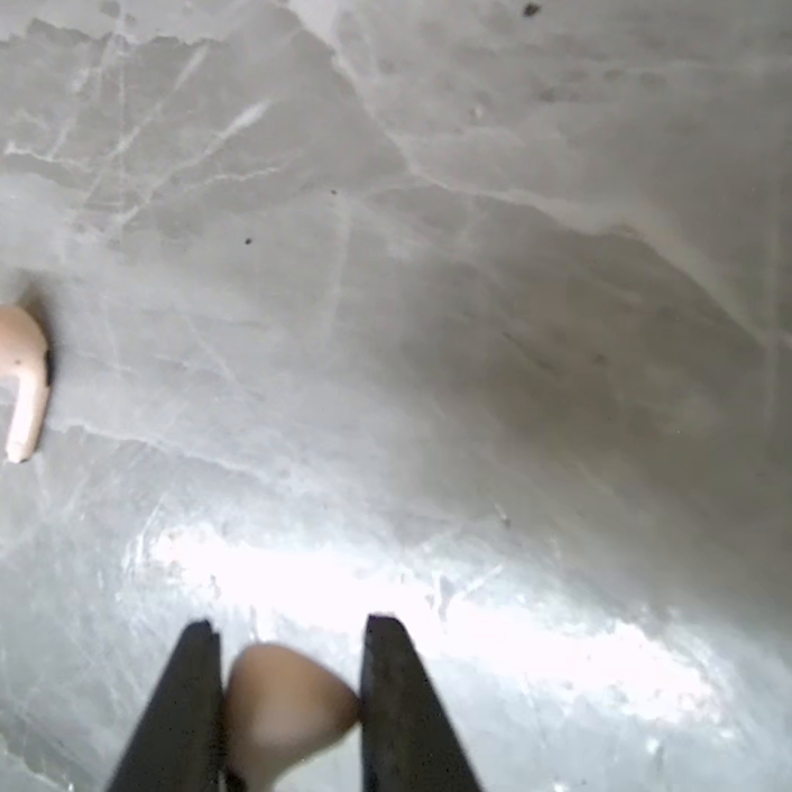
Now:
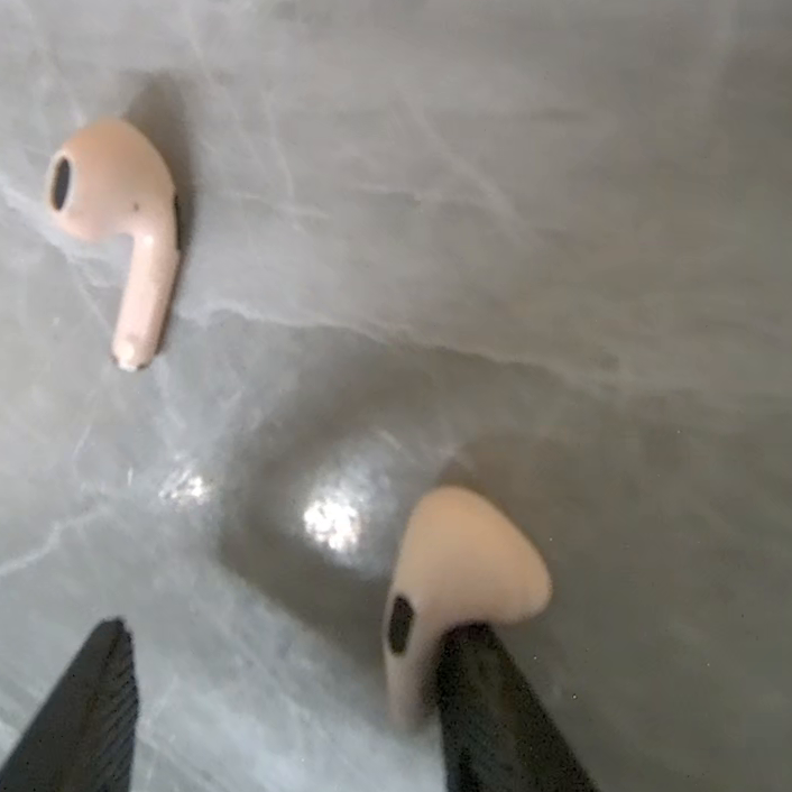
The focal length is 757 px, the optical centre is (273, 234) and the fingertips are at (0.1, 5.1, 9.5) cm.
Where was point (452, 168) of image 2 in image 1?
[203, 349]
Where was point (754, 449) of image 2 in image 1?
[357, 528]
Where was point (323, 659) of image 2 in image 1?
[132, 658]
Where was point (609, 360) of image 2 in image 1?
[285, 472]
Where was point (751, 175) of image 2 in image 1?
[350, 370]
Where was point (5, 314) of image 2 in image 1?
out of view
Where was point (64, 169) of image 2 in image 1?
out of view
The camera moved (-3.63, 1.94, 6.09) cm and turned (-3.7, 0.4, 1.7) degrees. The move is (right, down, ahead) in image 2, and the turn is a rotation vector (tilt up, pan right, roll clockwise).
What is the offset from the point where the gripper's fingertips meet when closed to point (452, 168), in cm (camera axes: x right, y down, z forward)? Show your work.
Same point in image 1: (203, 349)
Lens distortion: small
Without the rotation = (203, 349) rotated by (3.7, -0.4, -1.7) degrees = (201, 302)
Parallax in x = 201 − 452 = -251 px
Pixels from centre = 201 − 273 = -72 px
Depth = (focal length × move right − pixels from centre × move ahead) / parallax = (757 × (-3.63) − (-72) × 6.09) / (-251) = (-2747.91 − (-438.48)) / (-251) = -2309.43 / (-251) = 9.2 cm
Right of the camera = (x − centre x) × depth / focal length = (452 − 273) × 9.2 / 757 = 2.2 cm
Down from the camera = (y − centre y) × depth / focal length = (168 − 234) × 9.2 / 757 = -0.8 cm
Offset = (right, down, depth) − fingertips = (2.2, -0.8, 9.2) − (0.1, 5.1, 9.5) = (2.1, -5.9, -0.3) cm
Between the fingers? no
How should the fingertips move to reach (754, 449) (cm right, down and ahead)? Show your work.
Same point in image 1: (357, 528)
Lens distortion: small
Without the rotation = (357, 528) rotated by (3.7, -0.4, -1.7) degrees = (358, 470)
Parallax in x = 358 − 754 = -396 px
Pixels from centre = 358 − 273 = 85 px
Depth = (focal length × move right − pixels from centre × move ahead) / parallax = (757 × (-3.63) − 85 × 6.09) / (-396) = (-2747.91 − 517.65) / (-396) = -3265.56 / (-396) = 8.2 cm
Right of the camera ≈ 5.3 cm
Down from the camera ≈ 2.2 cm
Offset = (right, down, depth) − fingertips = (5.3, 2.2, 8.2) − (0.1, 5.1, 9.5) = (5.2, -2.9, -1.3) cm
Between the fingers? no
